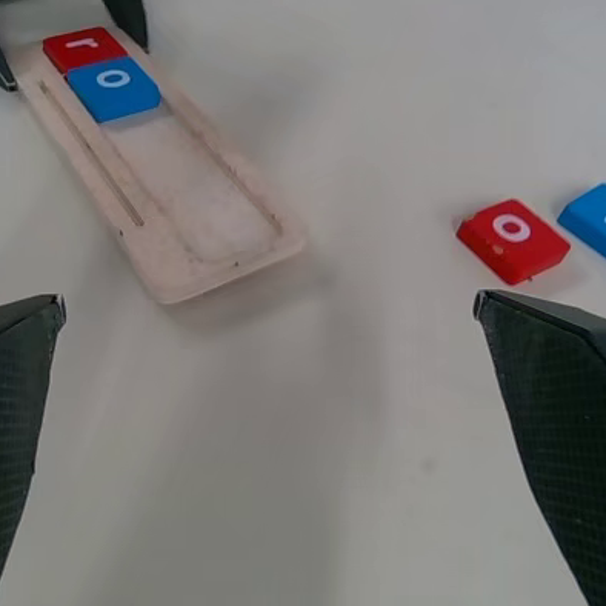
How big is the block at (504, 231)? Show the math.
Actual span ≈ 3.3 cm
Edges: (482, 211), (545, 269)
Apparent span = √((545 − 482)² + (269 − 211)²) = 86 px
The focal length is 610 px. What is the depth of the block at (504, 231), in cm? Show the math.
Depth = focal length × actual span ÷ apparent span = 610 × 3.3 ÷ 86 = 23.4 cm
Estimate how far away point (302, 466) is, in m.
0.176
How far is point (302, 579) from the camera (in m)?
0.156
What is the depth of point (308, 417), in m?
0.186
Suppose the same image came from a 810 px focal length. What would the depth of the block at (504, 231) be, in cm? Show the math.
Depth = focal length × actual span ÷ apparent span = 810 × 3.3 ÷ 86 = 31.1 cm
